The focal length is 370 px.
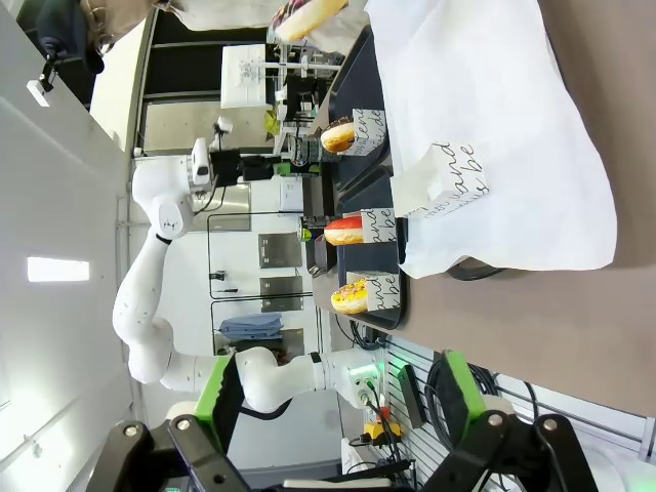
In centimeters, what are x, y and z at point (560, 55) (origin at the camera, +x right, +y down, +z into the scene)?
(18.9, -16.1, 23.0)

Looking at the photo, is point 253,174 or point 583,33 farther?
point 253,174

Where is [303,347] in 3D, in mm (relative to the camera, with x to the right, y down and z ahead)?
(-265, 1010, 3870)

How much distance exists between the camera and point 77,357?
7.772 feet

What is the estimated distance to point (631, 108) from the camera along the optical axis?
0.578 ft

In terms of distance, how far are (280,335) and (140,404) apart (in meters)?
1.683

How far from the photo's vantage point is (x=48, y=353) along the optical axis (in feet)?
6.626

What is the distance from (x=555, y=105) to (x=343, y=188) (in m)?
0.618

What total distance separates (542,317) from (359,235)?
341mm

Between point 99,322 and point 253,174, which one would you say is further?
point 99,322

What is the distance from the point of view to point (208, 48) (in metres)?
3.701

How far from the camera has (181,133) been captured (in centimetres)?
366.2

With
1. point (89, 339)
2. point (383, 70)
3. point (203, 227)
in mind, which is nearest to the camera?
point (383, 70)

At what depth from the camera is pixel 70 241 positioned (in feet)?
7.996

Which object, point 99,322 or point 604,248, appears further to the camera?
point 99,322

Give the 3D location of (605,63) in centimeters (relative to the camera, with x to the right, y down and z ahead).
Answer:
(20.0, -13.8, 18.8)

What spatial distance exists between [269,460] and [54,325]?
2.472m

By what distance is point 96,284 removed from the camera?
2.801 meters

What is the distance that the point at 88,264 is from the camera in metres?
2.687

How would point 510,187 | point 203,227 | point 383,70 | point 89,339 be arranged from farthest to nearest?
point 203,227 > point 89,339 > point 383,70 > point 510,187

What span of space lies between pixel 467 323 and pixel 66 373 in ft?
9.470

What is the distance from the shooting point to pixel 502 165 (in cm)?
30.1

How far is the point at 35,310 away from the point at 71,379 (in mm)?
644
